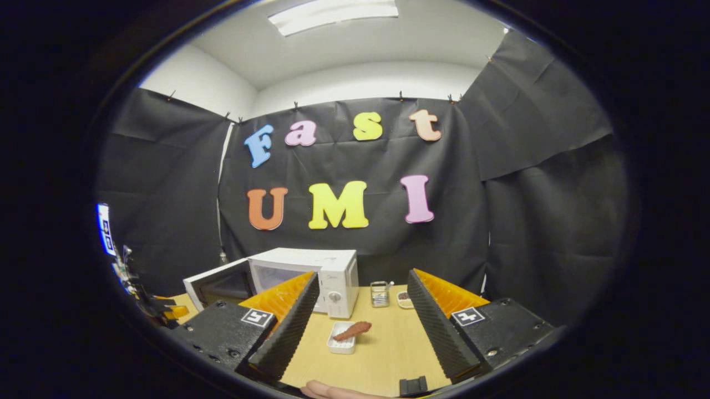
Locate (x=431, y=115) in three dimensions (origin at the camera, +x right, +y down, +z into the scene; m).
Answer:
(0.514, -0.690, 1.026)

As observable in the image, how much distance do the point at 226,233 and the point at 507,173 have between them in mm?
1835

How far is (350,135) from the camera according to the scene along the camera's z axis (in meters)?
1.09

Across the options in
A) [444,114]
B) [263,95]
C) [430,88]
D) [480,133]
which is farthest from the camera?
[263,95]

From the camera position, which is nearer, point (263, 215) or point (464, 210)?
point (464, 210)

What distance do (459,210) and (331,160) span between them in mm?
848

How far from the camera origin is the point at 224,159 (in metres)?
1.09

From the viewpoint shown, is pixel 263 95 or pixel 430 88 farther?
pixel 263 95

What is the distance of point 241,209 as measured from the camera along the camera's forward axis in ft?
3.49

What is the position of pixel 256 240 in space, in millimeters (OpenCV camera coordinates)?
(-683, 292, 1028)

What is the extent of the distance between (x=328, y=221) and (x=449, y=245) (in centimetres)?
72.5

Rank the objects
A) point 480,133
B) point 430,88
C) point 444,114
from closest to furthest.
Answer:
point 480,133, point 444,114, point 430,88

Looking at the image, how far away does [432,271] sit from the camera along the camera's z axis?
0.90m

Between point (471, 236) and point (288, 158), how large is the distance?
1276mm

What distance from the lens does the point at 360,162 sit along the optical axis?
41.36 inches

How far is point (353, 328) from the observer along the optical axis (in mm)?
373

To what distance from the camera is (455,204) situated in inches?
36.61

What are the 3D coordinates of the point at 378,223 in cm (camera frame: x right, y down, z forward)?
(11.1, 13.0, 98.2)

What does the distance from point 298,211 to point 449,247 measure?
932mm

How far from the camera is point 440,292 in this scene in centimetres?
10.4

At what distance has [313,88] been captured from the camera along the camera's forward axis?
1.50 metres

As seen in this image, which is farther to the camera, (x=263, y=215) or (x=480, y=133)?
(x=263, y=215)

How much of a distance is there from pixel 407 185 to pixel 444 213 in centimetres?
28.7
